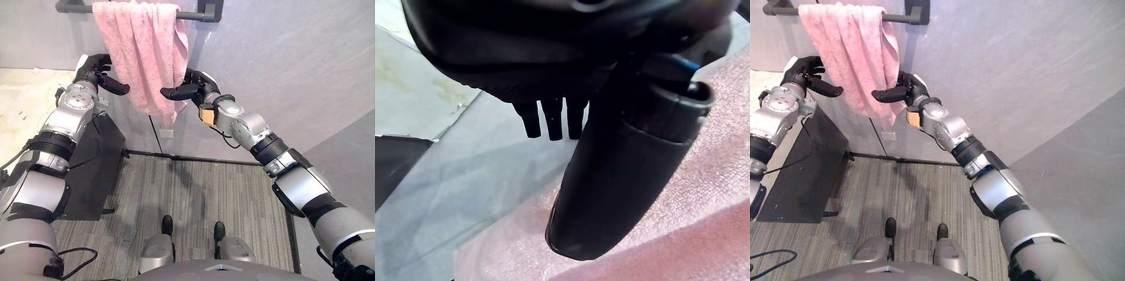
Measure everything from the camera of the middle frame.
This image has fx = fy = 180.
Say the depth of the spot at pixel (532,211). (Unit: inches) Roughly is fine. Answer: 7 in
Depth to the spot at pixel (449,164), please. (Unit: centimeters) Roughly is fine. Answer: 32 cm
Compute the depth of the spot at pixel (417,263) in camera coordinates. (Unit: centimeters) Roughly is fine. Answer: 35 cm
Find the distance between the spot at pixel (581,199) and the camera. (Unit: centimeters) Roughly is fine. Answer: 7 cm
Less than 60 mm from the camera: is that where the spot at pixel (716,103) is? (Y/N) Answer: N
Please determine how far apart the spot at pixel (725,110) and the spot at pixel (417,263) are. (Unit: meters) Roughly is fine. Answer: 0.54 m
